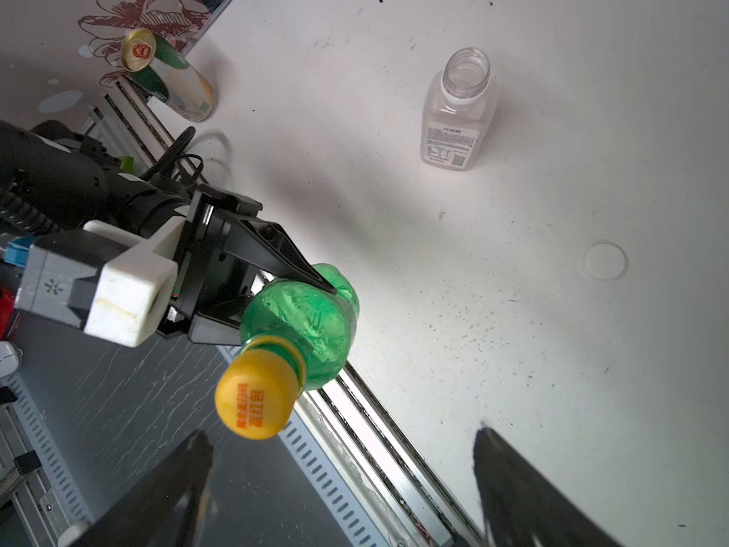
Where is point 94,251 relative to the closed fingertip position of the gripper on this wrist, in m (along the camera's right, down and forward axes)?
(-0.106, -0.058, 0.023)

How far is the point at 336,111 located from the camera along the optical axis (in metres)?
0.44

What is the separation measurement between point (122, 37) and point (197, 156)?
0.799ft

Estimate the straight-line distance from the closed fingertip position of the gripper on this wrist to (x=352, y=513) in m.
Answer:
0.40

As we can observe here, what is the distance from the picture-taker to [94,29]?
1.409ft

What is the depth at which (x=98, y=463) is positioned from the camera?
463 mm

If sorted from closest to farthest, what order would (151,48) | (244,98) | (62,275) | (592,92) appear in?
(62,275), (151,48), (592,92), (244,98)

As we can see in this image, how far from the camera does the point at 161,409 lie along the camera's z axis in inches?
17.73

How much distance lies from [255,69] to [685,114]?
0.56 meters

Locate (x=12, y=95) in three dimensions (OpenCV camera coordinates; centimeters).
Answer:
(-52.2, -24.6, 41.4)

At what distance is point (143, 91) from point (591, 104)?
67.9cm

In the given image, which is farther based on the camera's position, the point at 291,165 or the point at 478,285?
the point at 291,165

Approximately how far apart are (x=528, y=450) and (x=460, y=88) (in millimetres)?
379

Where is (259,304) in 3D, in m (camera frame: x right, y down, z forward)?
(-0.058, 0.016, 0.164)

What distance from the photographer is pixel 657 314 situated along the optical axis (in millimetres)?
370

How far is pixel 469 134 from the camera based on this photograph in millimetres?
315

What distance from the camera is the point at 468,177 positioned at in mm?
408

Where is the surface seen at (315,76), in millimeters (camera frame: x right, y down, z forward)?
(-73, -272, 447)

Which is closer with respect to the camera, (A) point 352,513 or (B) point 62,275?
(B) point 62,275

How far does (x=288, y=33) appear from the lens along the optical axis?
0.46m

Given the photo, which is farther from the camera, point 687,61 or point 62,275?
point 687,61

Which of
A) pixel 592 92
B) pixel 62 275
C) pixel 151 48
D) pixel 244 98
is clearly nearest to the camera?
pixel 62 275

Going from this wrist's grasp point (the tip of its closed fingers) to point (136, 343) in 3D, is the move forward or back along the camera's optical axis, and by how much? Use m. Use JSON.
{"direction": "forward", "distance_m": 0.026}

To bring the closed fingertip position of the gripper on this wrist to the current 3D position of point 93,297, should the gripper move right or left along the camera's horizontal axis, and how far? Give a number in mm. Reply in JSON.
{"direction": "left", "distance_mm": 101}

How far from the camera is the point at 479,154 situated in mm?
408

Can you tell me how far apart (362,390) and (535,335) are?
22.4 centimetres

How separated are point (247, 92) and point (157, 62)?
127mm
